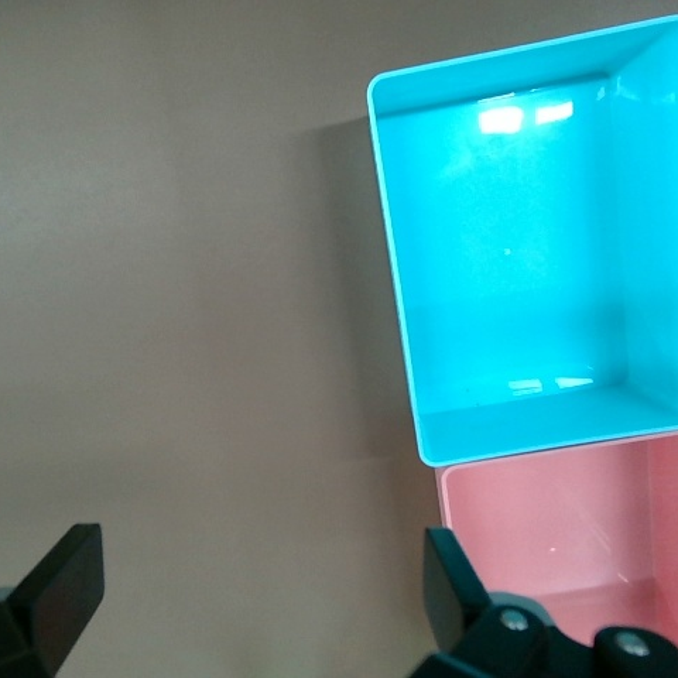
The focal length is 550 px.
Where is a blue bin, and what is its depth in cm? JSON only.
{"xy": [537, 165], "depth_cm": 51.0}
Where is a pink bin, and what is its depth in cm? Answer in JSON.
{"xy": [603, 530], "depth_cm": 57.8}
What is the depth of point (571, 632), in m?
0.603
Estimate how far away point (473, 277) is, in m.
0.533
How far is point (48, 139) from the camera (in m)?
0.517
